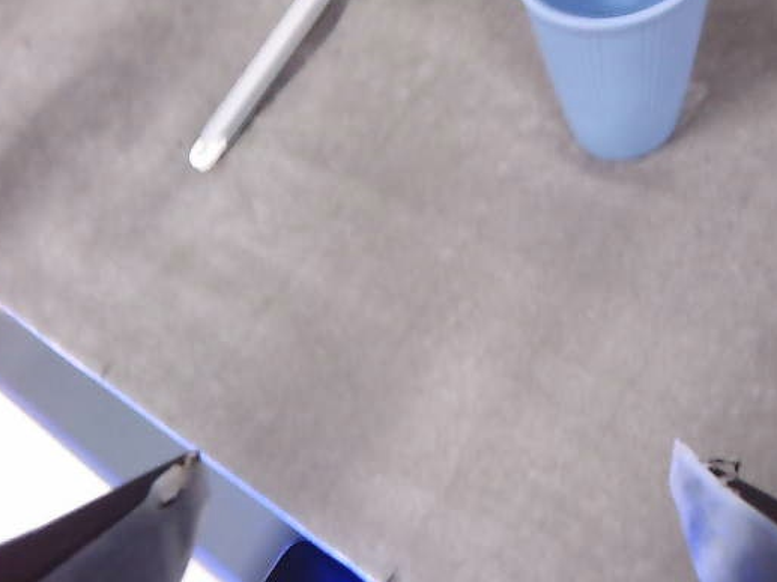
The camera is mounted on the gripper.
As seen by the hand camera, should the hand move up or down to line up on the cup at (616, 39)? Up
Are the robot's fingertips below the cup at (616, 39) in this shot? Yes
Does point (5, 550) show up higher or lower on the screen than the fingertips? Lower
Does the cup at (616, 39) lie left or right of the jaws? Right
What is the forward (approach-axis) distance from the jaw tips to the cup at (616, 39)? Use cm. 17.2 centimeters
